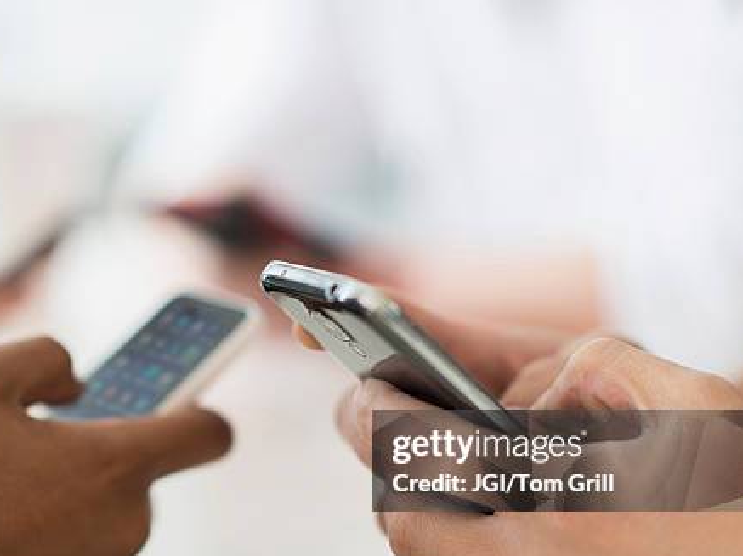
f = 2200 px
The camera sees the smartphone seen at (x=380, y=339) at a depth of 74.9 cm.
